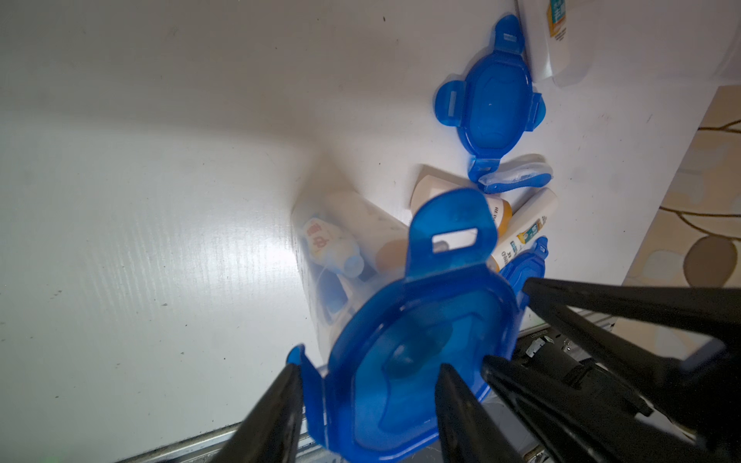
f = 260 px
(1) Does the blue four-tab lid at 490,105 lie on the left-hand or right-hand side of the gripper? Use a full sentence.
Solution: Measured against the claw, the blue four-tab lid at 490,105 lies right.
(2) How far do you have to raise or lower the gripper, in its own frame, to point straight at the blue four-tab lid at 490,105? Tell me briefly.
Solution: It's 0.078 m up.
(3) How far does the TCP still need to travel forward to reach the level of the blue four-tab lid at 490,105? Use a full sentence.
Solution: The along-axis distance from the fingertips to the blue four-tab lid at 490,105 works out to 0.189 m.
